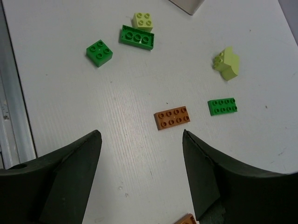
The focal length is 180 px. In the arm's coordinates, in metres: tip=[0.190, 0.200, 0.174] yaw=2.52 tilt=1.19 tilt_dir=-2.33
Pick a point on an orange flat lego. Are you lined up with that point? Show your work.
Orange flat lego: at (172, 117)
Spot straight below the gripper: (111, 150)
Error right in the picture: about 0.106 m
Error up in the picture: about 0.063 m
Picture right, in the arm's axes = (cos(yaw), sin(yaw)) = (cos(2.52), sin(2.52)) = (-0.813, 0.582)
Picture up, in the arm's axes = (-sin(yaw), cos(yaw)) = (-0.582, -0.813)
Move = error right * picture right + error up * picture up = 0.106 * (-0.813, 0.582) + 0.063 * (-0.582, -0.813) = (-0.123, 0.010) m
New position = tip + move = (0.190, 0.200) + (-0.123, 0.010) = (0.067, 0.210) m
Distance to move = sqrt((-0.123)^2 + 0.010^2) = 0.123 m
Lined up (within 0.02 m)? 0.123 >= 0.02, so no
